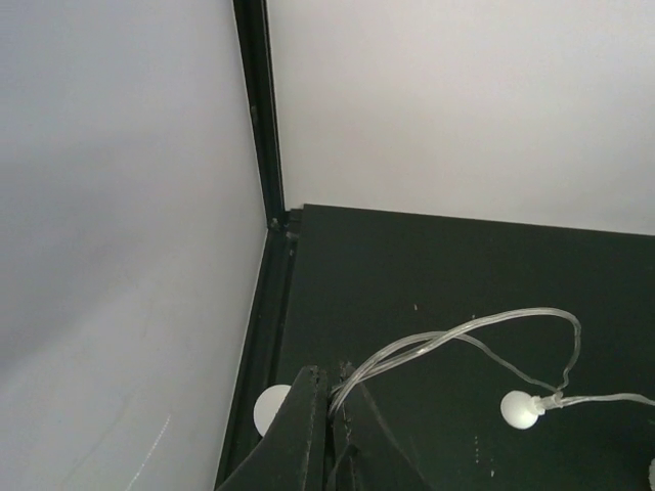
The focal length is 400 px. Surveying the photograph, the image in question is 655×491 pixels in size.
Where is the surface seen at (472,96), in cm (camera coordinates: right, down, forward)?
(18.1, -19.3, 50.8)

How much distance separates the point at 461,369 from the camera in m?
0.550

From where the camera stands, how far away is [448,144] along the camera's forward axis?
0.574m

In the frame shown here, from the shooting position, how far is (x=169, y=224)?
30.0 centimetres

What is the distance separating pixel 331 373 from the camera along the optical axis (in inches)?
21.37

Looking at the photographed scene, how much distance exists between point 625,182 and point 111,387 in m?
0.707

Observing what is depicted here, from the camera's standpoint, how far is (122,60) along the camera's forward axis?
0.217 meters

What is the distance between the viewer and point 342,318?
589 mm

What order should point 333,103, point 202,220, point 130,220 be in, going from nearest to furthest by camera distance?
point 130,220 → point 202,220 → point 333,103

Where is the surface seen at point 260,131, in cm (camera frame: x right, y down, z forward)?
(-9.5, -16.0, 55.1)

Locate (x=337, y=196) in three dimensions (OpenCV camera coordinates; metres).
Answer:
(0.013, -0.087, 0.687)

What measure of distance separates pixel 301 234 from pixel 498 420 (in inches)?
15.52

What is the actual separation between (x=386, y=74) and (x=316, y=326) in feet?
1.150

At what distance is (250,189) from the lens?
568 mm

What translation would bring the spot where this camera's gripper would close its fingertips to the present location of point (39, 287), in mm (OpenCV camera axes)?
(-124, -16, 74)

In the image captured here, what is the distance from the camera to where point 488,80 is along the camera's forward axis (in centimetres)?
48.8

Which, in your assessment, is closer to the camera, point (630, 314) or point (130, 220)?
point (130, 220)

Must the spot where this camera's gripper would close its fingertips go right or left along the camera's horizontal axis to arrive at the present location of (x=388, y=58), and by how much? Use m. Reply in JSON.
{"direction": "right", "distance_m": 0.070}

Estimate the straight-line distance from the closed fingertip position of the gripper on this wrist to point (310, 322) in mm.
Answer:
496

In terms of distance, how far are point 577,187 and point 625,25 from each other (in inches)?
9.92

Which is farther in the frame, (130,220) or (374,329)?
(374,329)

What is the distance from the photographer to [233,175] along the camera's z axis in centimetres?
47.3

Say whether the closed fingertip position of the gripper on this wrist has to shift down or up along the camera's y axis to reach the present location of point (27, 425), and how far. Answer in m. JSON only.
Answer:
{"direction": "down", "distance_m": 0.043}

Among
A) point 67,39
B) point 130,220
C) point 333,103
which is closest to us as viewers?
point 67,39

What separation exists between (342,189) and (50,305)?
529mm

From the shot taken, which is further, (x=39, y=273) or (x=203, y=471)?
(x=203, y=471)

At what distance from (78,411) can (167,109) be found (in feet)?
0.643
